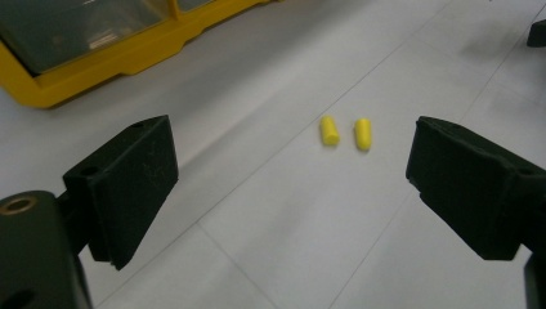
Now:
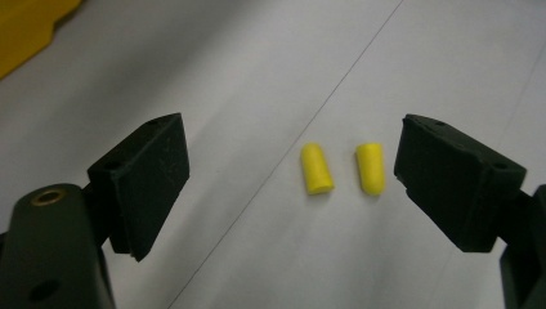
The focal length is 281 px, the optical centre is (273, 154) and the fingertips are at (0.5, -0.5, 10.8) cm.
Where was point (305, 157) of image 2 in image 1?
[323, 121]
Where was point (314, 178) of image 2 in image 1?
[327, 131]
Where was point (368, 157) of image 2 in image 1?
[361, 126]
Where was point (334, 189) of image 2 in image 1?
[339, 144]
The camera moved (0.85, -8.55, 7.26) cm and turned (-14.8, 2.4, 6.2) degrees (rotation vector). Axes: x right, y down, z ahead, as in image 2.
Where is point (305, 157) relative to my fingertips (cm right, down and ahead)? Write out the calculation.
Same point in image 1: (323, 121)
Lens distortion: small
Without the rotation = (323, 121) rotated by (14.8, -2.4, -6.2) degrees = (306, 39)
Parallax in y = 39 - 157 = -118 px
Pixels from centre = 39 - 154 = -115 px
Depth = (focal length * move down - pixels from centre * move ahead) / parallax = (281 * (-8.55) - (-115) * 7.26) / (-118) = (-2402.55 - (-834.9)) / (-118) = -1567.65 / (-118) = 13.3 cm
Right of the camera = (x - centre x) * depth / focal length = (305 - 273) * 13.3 / 281 = 1.5 cm
Down from the camera = (y - centre y) * depth / focal length = (157 - 154) * 13.3 / 281 = 0.1 cm
From the fingertips = (right, down, depth) - fingertips = (1.5, 0.1, 13.3) - (0.5, -0.5, 10.8) = (1.0, 0.6, 2.5) cm
Is that point where the fingertips would close? no
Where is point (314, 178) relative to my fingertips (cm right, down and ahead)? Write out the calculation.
Same point in image 1: (327, 131)
Lens distortion: small
Without the rotation = (327, 131) rotated by (14.8, -2.4, -6.2) degrees = (311, 50)
Parallax in y = 50 - 178 = -128 px
Pixels from centre = 50 - 154 = -104 px
Depth = (focal length * move down - pixels from centre * move ahead) / parallax = (281 * (-8.55) - (-104) * 7.26) / (-128) = (-2402.55 - (-755.04)) / (-128) = -1647.51 / (-128) = 12.9 cm
Right of the camera = (x - centre x) * depth / focal length = (314 - 273) * 12.9 / 281 = 1.9 cm
Down from the camera = (y - centre y) * depth / focal length = (178 - 154) * 12.9 / 281 = 1.1 cm
From the fingertips = (right, down, depth) - fingertips = (1.9, 1.1, 12.9) - (0.5, -0.5, 10.8) = (1.4, 1.6, 2.1) cm
Is that point where the fingertips would close? no
